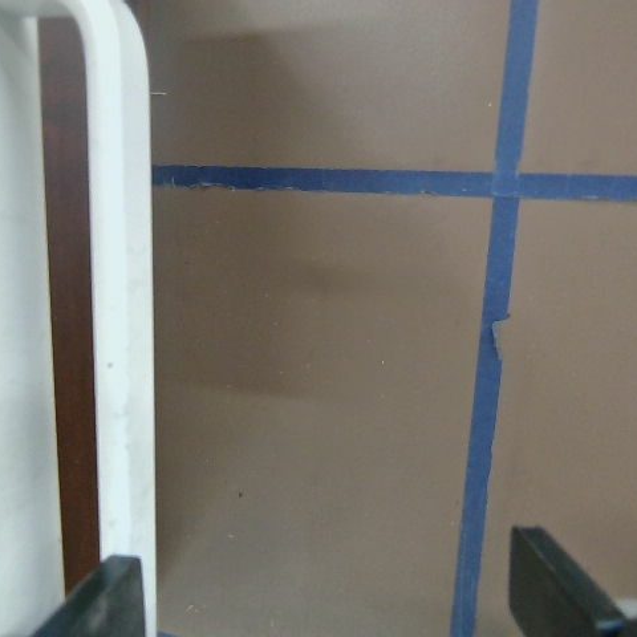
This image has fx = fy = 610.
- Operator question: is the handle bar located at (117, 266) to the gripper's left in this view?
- Yes
